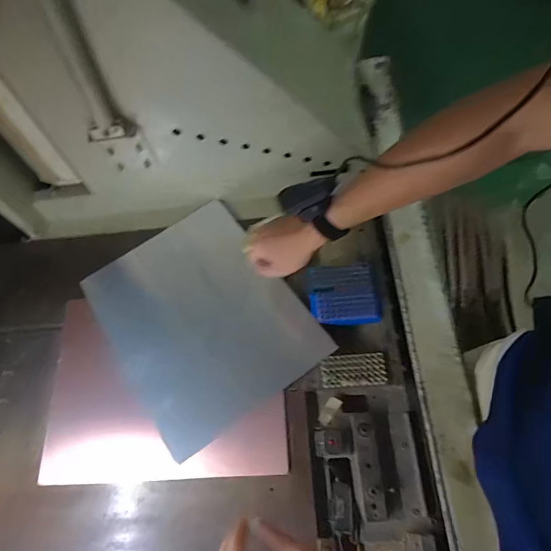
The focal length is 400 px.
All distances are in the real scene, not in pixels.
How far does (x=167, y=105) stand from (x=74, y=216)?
38.1 centimetres

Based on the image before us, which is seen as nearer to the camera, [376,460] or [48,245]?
[376,460]

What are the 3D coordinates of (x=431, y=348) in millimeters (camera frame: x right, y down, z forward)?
(239, 113, 628)

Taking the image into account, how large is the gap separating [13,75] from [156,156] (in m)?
0.231

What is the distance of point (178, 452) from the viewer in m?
0.650

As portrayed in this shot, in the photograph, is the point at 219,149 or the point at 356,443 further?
the point at 219,149

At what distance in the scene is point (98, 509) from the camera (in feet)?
2.003

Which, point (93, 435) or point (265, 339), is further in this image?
point (265, 339)

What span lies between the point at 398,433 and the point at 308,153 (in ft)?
1.666

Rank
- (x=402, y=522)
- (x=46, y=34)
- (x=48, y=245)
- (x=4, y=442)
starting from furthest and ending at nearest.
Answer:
(x=48, y=245), (x=4, y=442), (x=402, y=522), (x=46, y=34)

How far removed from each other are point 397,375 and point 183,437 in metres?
0.373

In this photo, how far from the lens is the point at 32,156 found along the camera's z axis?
71.3cm

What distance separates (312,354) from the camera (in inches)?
31.19

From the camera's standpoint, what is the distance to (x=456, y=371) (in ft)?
2.010

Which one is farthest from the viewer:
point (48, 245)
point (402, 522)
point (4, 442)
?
point (48, 245)

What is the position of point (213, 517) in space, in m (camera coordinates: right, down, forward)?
(-0.096, 0.376, 0.610)

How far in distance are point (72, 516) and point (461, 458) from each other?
59.2 centimetres

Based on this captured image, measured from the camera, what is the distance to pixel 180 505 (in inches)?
24.04

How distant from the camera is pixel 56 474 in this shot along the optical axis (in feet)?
2.055

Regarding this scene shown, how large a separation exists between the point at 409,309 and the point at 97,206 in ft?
2.144

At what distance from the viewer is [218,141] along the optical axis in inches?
27.73

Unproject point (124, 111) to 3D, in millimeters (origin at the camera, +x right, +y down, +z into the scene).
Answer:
(-240, -258, 641)

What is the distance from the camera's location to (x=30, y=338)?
73.5cm
